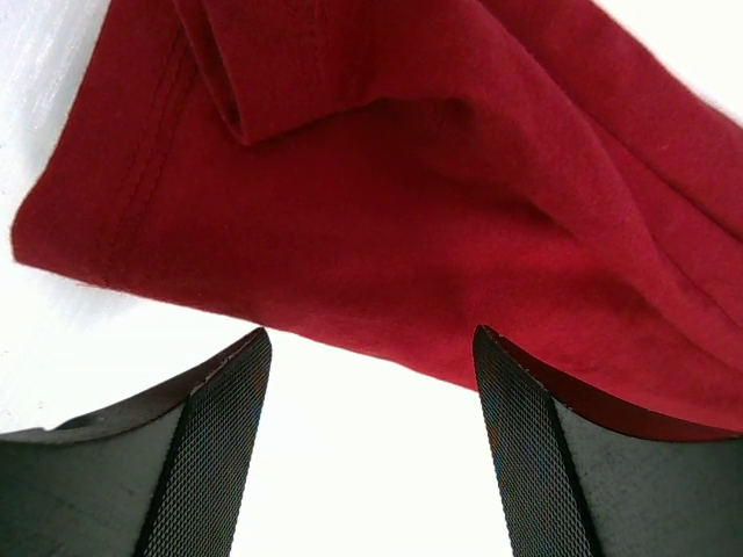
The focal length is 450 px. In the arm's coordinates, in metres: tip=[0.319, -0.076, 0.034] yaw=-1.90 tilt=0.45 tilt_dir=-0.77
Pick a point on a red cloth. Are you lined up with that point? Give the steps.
Red cloth: pixel (377, 179)
Spot straight below the gripper: (367, 334)
Error right in the picture ~ 0.005 m
Error up in the picture ~ 0.050 m
Picture right, in the arm's axes = (cos(yaw), sin(yaw)) = (cos(-1.90), sin(-1.90)) = (-0.323, -0.946)
Picture up, in the arm's axes = (-sin(yaw), cos(yaw)) = (0.946, -0.323)
Move = error right * picture right + error up * picture up = 0.005 * (-0.323, -0.946) + 0.050 * (0.946, -0.323) = (0.046, -0.021) m
New position = tip + move = (0.319, -0.076) + (0.046, -0.021) = (0.365, -0.097) m
Distance to move = sqrt(0.046**2 + (-0.021)**2) = 0.051 m
Lined up (within 0.02 m)? 0.051 >= 0.02, so no
